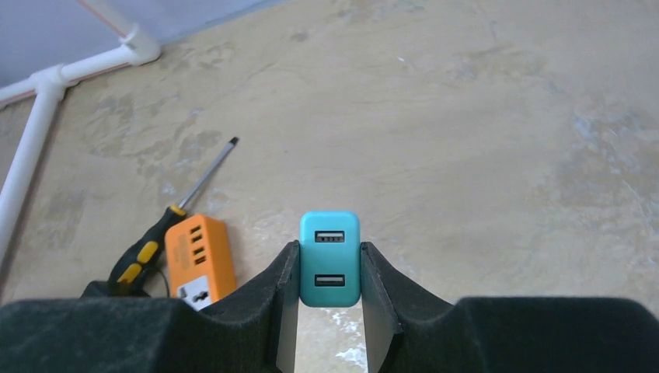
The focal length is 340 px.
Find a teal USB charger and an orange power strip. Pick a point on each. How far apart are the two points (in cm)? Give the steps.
Teal USB charger: at (330, 280), depth ≈ 13.4 cm
Orange power strip: at (202, 277), depth ≈ 29.8 cm
Difference across the image ≈ 12.3 cm
Depth difference = 29.8 − 13.4 = 16.4 cm
Straight-line distance = √(difference across the image² + depth difference²) = √(12.3² + 16.4²) = 20.5 cm
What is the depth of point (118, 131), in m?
0.46
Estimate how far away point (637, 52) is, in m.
0.27
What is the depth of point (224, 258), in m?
0.32
